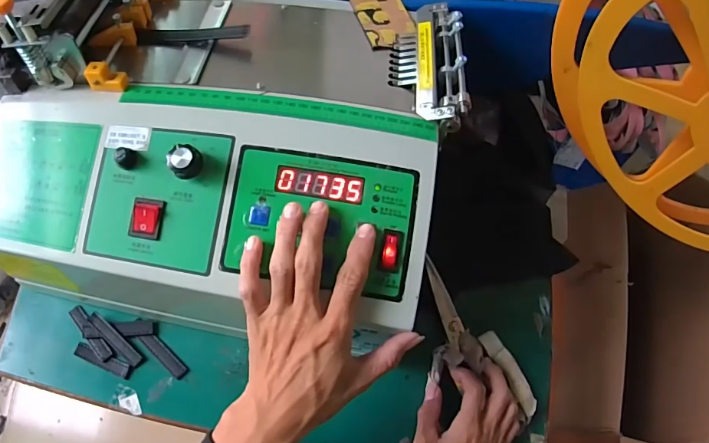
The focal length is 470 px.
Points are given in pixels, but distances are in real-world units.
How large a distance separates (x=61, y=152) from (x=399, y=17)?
0.336 m

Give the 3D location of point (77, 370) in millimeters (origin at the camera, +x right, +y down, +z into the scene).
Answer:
(-277, 151, 401)

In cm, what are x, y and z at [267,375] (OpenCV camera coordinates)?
(-5.8, 10.7, 31.4)

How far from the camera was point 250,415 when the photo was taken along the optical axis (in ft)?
1.001

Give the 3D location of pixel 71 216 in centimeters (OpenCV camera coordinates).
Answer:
(-22.9, -0.8, 33.6)

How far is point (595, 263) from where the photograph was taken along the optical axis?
77.9 centimetres

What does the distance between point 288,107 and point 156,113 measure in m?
0.108

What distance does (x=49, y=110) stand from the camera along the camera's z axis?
347mm

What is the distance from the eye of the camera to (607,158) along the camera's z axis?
457 millimetres

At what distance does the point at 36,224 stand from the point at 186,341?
0.187 metres

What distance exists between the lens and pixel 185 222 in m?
0.339

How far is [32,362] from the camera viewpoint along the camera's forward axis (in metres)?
0.395

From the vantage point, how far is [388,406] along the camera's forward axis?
0.429 meters

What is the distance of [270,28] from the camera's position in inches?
25.73

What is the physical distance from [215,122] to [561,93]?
0.351 m

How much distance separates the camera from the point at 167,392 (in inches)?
16.12
